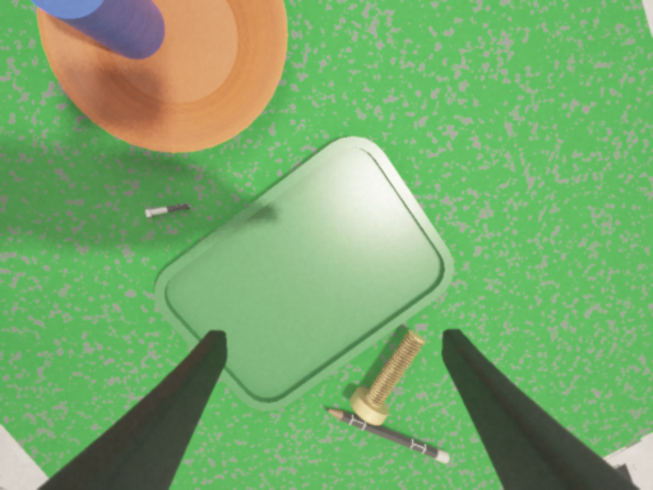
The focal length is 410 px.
What's the camera depth reading for the plate at (x=183, y=78), in centimetres?
Answer: 26.8
Which is further off, the pencil at (x=390, y=435) or the cylinder at (x=114, y=23)?
Answer: pencil
How far away from the viewer does the spot at pixel (x=295, y=107) sit, in centimetres?
Answer: 28.2
How far from the camera would you say the tray at (x=309, y=273) is, in centimetres?
Answer: 30.7
What is the distance between the camera and the bolt at (x=166, y=209), in centimetres?
Answer: 28.3
How far does the spot at pixel (x=566, y=171) lie from the point of view of this shot, in centimetres?
Answer: 31.1
Please verify whether the lens is less than 50 cm from the spot at pixel (x=28, y=149). Return a boolean.
Answer: True
